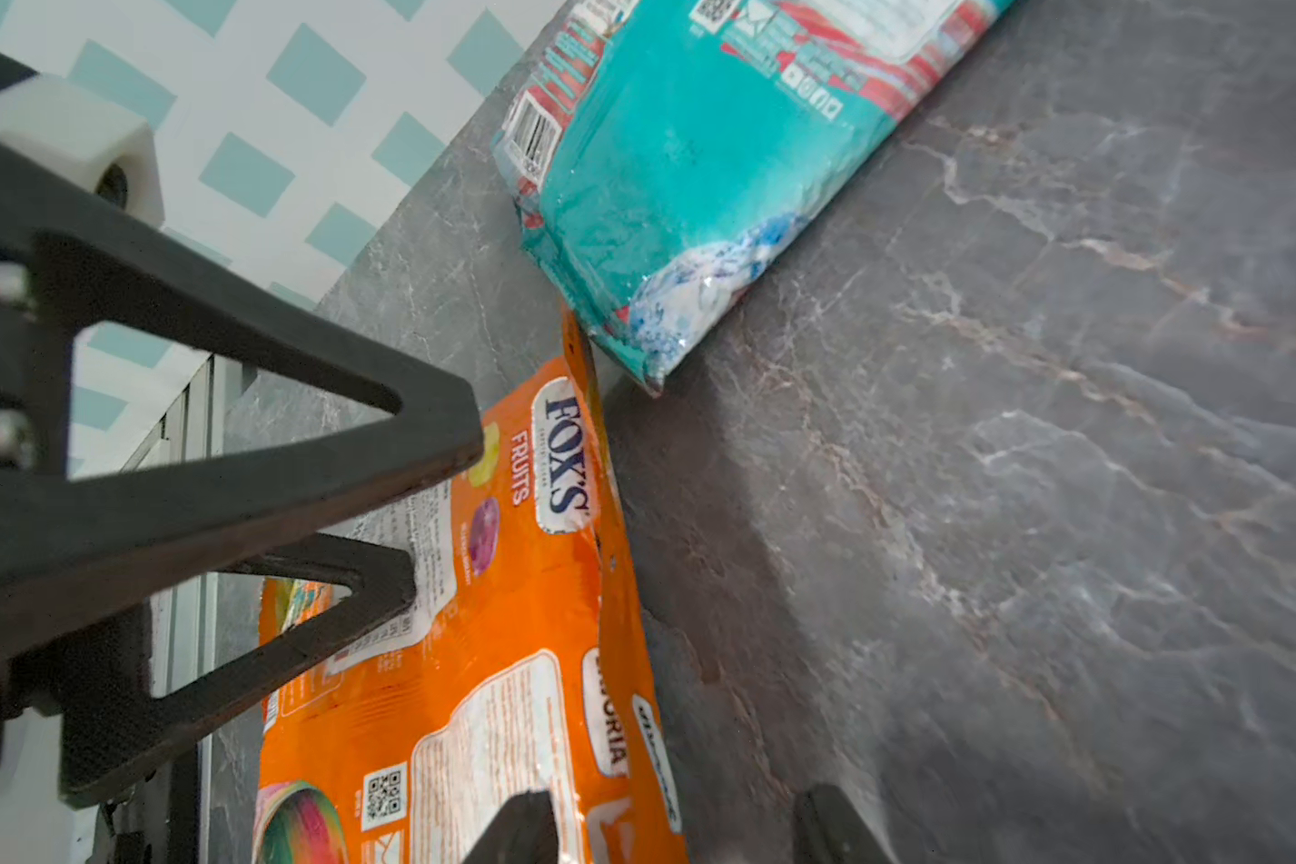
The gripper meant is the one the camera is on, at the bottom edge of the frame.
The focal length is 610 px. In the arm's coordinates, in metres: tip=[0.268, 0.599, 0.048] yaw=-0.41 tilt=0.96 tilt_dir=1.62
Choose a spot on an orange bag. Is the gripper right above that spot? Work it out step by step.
Orange bag: pixel (496, 697)
Going straight down, the gripper lands at: (761, 820)
Offset right in the image ≈ -0.049 m
Offset up in the image ≈ 0.021 m
Image right, in the arm's axes = (cos(yaw), sin(yaw)) = (cos(-0.41), sin(-0.41)) = (0.917, -0.399)
Image up, in the arm's axes = (-sin(yaw), cos(yaw)) = (0.399, 0.917)
Move = offset right × image right + offset up × image up = -0.049 × (0.917, -0.399) + 0.021 × (0.399, 0.917) = (-0.037, 0.039) m
Target = tip + move = (0.268, 0.599) + (-0.037, 0.039) = (0.231, 0.638) m
Length of the move = √((-0.037)² + 0.039²) = 0.054 m
Lined up (within 0.02 m)? 0.054 ≥ 0.02, so no
